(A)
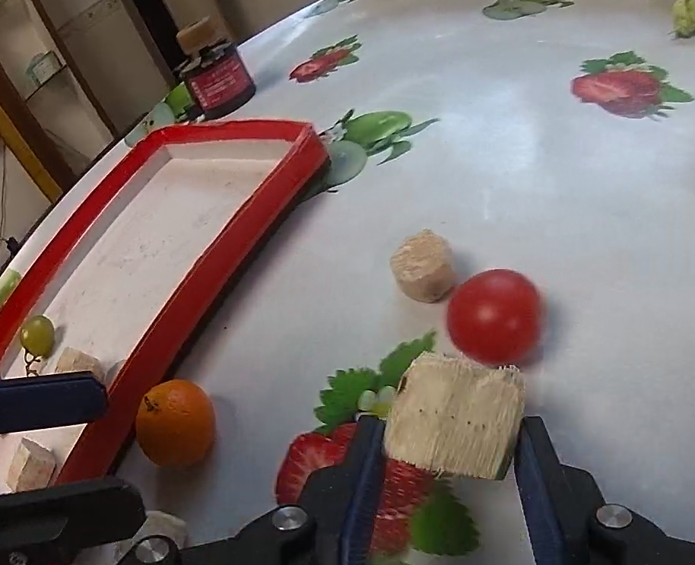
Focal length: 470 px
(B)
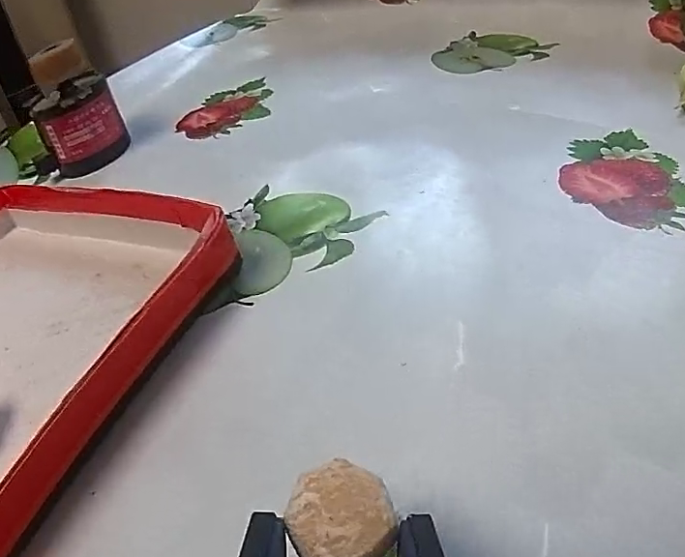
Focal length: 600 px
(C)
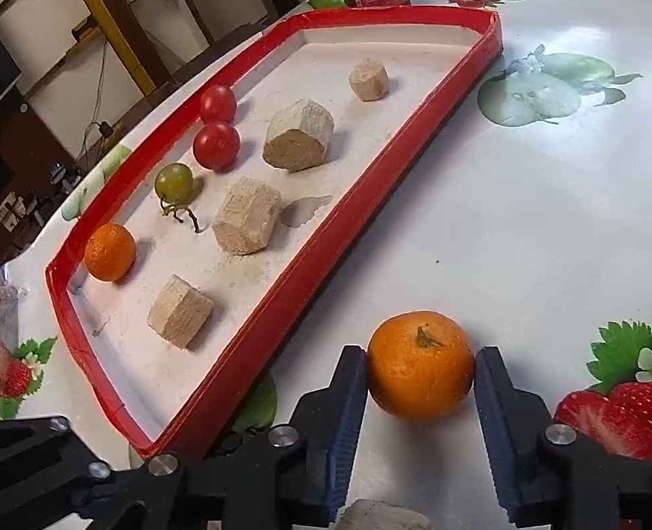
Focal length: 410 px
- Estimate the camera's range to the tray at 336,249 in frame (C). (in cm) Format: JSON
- {"estimate_cm": 16.5}
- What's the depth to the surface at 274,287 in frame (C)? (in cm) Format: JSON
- {"estimate_cm": 14.9}
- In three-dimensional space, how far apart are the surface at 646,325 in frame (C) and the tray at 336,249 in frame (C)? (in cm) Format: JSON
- {"estimate_cm": 12.2}
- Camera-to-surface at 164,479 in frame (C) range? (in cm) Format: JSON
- {"estimate_cm": 7.1}
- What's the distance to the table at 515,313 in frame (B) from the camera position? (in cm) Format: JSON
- {"estimate_cm": 21.0}
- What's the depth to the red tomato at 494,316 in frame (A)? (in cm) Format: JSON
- {"estimate_cm": 13.9}
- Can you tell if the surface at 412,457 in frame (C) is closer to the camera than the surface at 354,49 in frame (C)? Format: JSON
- {"estimate": true}
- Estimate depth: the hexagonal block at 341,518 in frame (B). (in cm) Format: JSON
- {"estimate_cm": 11.2}
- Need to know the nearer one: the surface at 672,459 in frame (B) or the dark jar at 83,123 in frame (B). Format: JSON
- {"estimate": "surface at 672,459 in frame (B)"}
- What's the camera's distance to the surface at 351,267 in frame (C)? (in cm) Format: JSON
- {"estimate_cm": 17.7}
